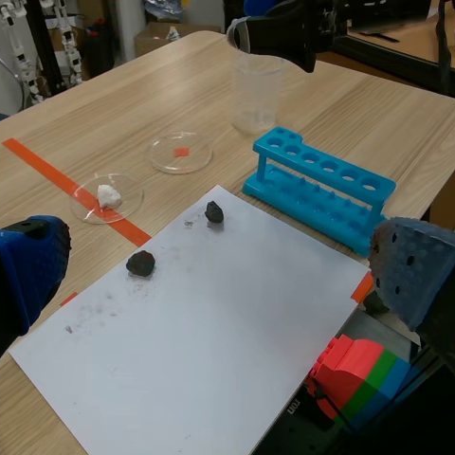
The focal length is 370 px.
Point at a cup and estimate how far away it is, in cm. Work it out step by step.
Pixel: (257, 73)
Opposite edges: (233, 91), (279, 96)
Size in the image = sqrt((279 - 233)^2 + (96 - 91)^2) = 46 px
Physical size ≈ 6.6 cm
Depth = focal length * physical size / size in the image = 370 * 6.6 / 46 = 53.1 cm
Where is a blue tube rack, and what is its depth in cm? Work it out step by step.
Pixel: (348, 222)
Opposite edges: (300, 220), (332, 156)
Size in the image = sqrt((332 - 300)^2 + (220 - 156)^2) = 72 px
Physical size ≈ 7.7 cm
Depth = focal length * physical size / size in the image = 370 * 7.7 / 72 = 39.6 cm
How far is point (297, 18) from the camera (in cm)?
29.5
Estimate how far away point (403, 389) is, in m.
0.261
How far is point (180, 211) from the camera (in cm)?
45.4
